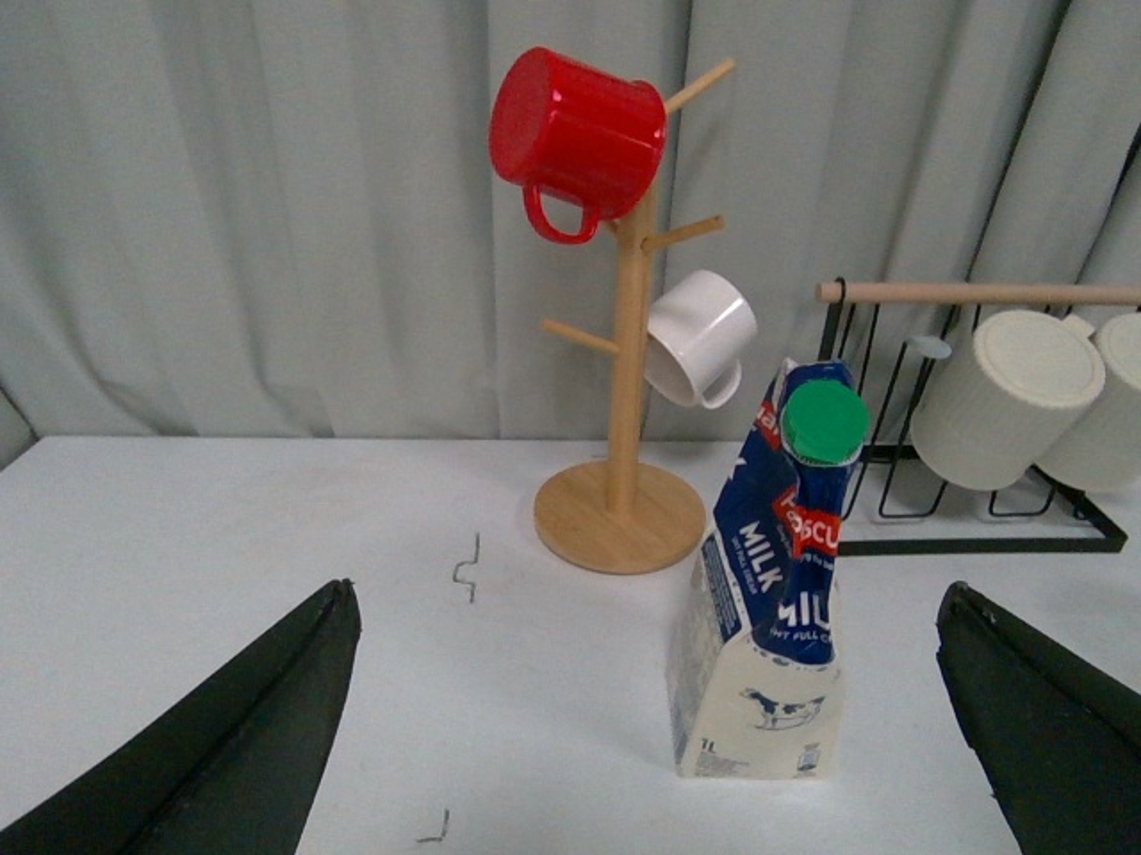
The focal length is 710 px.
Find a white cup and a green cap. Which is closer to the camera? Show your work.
White cup: at (703, 321), depth ≈ 45.8 cm
Green cap: at (826, 417), depth ≈ 26.1 cm
Depths: 26.1 < 45.8
Closer to the camera: green cap
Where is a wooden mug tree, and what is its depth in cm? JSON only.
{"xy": [615, 515], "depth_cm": 51.5}
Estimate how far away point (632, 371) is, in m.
0.455
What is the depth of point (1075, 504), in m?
0.540
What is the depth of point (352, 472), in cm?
58.3
